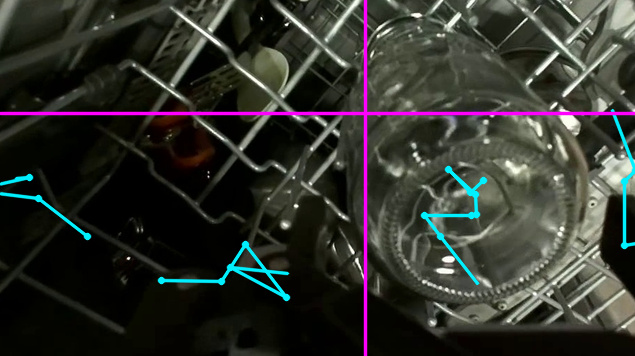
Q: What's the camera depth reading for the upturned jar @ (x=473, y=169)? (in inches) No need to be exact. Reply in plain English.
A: The upturned jar @ (x=473, y=169) appears at a camera distance of 6 inches.
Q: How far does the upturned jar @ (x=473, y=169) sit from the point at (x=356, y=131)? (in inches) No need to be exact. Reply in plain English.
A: The estimated distance from the upturned jar @ (x=473, y=169) to the point at (x=356, y=131) is 2 inches.
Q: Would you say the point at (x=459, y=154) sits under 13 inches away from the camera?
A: yep
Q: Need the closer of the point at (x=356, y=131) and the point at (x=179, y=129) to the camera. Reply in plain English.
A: Between the point at (x=356, y=131) and the point at (x=179, y=129), the one closer to the camera is the point at (x=356, y=131).
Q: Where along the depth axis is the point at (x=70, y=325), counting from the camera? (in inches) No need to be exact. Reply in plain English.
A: From where the picture was taken, the point at (x=70, y=325) is about 10 inches away.
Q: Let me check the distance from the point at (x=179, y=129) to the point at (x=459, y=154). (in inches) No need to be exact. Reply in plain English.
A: The straight-line distance between the point at (x=179, y=129) and the point at (x=459, y=154) is 16 inches.
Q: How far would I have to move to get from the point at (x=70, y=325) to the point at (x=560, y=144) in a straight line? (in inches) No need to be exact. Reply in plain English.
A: The Euclidean distance from the point at (x=70, y=325) to the point at (x=560, y=144) measures 9 inches.
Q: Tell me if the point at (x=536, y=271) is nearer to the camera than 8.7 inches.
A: yep
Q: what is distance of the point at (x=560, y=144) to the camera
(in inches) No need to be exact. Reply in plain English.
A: Looking through the camera, the point at (x=560, y=144) is about 6 inches away.
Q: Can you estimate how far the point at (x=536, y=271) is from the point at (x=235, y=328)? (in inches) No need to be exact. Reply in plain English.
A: Measured in 3D, the distance from the point at (x=235, y=328) to the point at (x=536, y=271) is 4 inches.
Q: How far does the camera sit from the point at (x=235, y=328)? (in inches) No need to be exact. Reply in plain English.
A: The estimated depth of the point at (x=235, y=328) from the camera is 5 inches.
